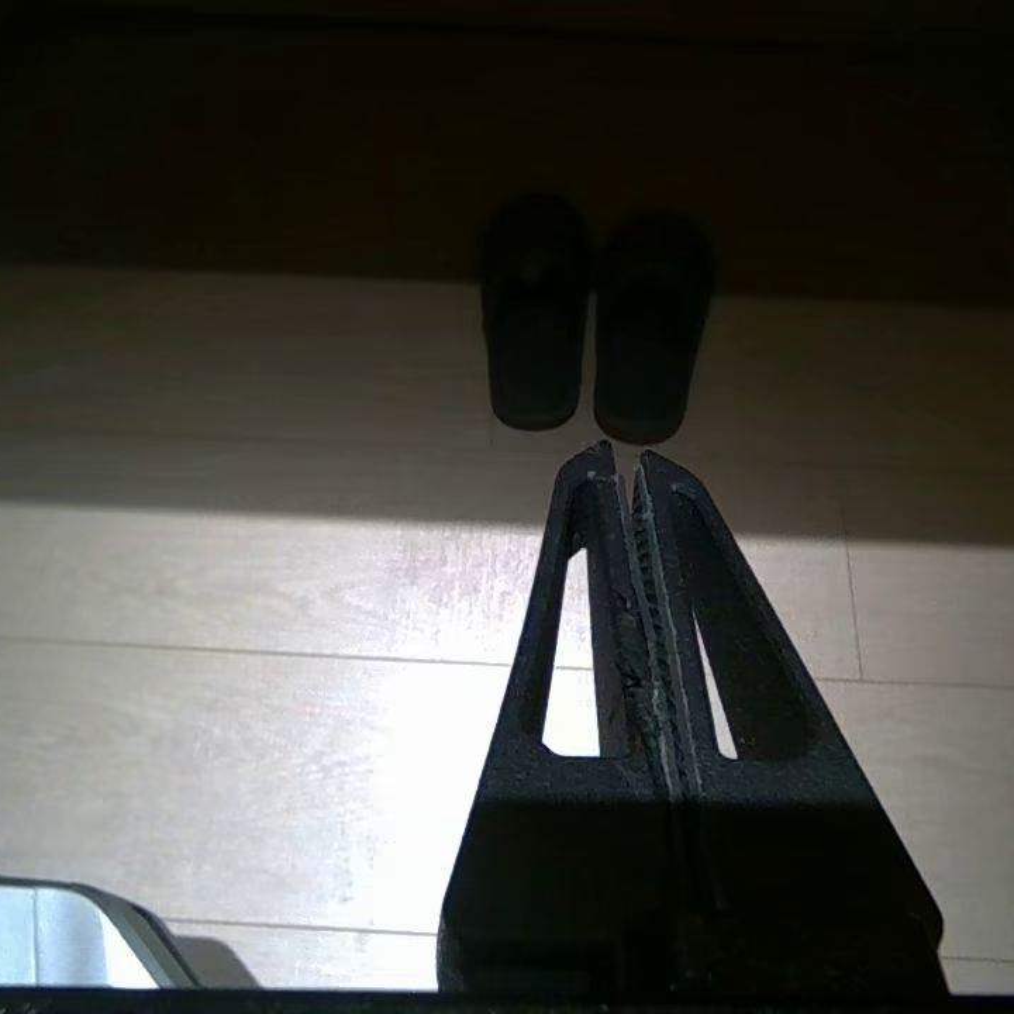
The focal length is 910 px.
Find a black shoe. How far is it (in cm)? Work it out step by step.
Pixel: (537, 244)
Edge pixels: (483, 311), (585, 311)
Apparent span = 585 - 483 = 102 px
Real span ~ 9.6 cm
Distance = focal length * real span / apparent span = 910 * 9.6 / 102 = 85.6 cm
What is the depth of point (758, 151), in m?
0.977
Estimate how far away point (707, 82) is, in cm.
102.7
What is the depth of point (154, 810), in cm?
66.6
